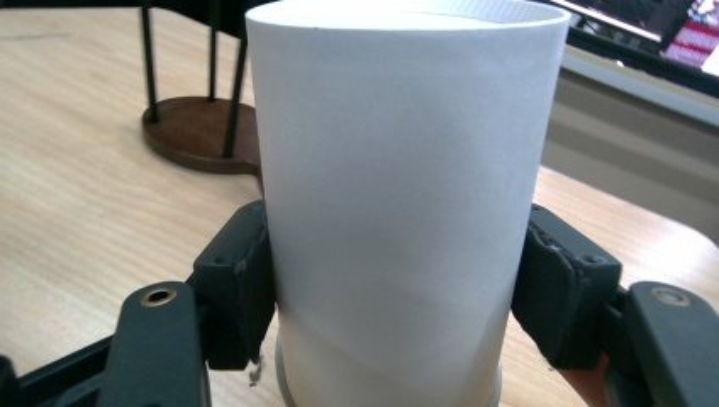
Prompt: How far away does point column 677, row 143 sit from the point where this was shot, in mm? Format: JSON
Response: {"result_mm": 1308}

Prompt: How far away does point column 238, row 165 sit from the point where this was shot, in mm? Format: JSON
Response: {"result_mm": 261}

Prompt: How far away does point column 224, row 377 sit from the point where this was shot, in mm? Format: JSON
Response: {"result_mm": 150}

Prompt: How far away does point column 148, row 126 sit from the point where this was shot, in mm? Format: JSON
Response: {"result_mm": 263}

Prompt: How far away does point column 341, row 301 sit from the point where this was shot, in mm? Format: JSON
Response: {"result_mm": 63}

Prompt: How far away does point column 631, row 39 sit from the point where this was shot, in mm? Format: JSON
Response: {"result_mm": 1523}

